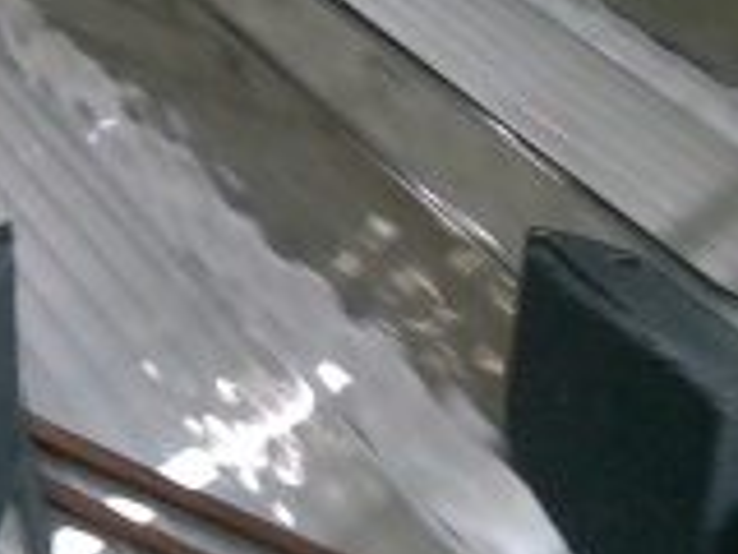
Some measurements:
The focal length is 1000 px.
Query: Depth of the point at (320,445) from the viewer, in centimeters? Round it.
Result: Depth: 23cm.
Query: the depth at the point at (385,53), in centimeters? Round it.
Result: Estimated at 21cm.
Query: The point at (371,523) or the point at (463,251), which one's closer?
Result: That's the point at (463,251).
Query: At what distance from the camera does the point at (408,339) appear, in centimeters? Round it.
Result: Around 21cm.
